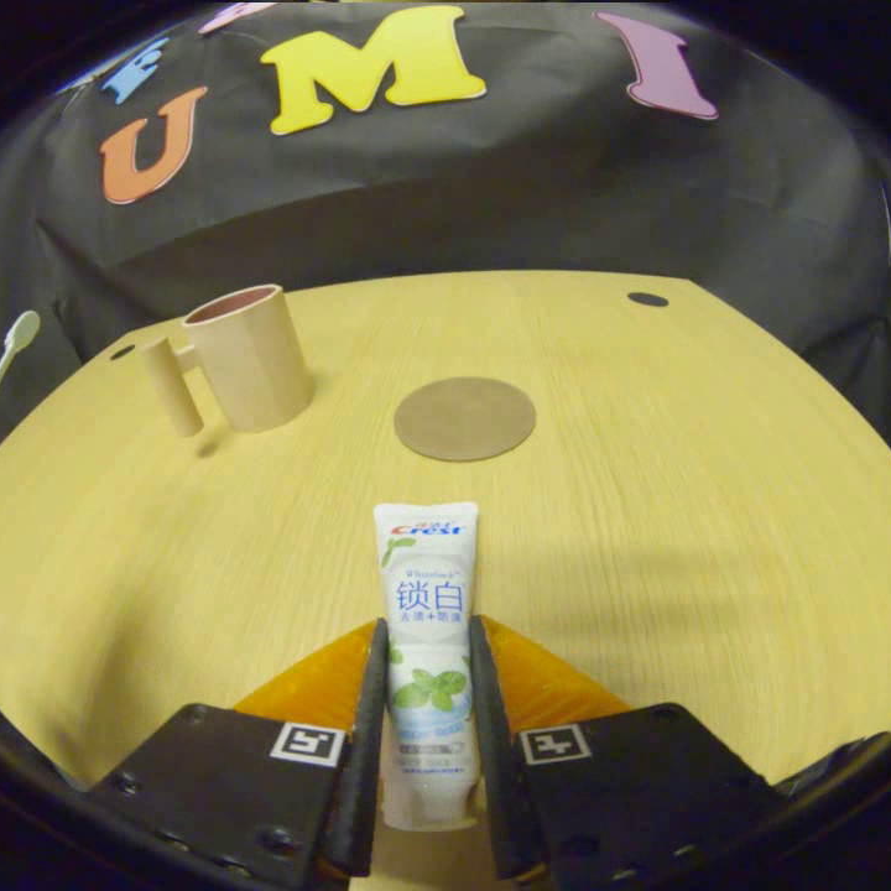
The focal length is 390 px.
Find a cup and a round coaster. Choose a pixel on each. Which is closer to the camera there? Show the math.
Cup: at (241, 348), depth: about 23.0 cm
Round coaster: at (467, 416), depth: about 27.5 cm
Comparison: 23.0 < 27.5
Answer: cup
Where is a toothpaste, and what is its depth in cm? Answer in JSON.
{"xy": [423, 533], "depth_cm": 17.4}
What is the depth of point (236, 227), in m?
0.501
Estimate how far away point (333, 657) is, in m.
0.111
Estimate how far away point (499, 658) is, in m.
0.111
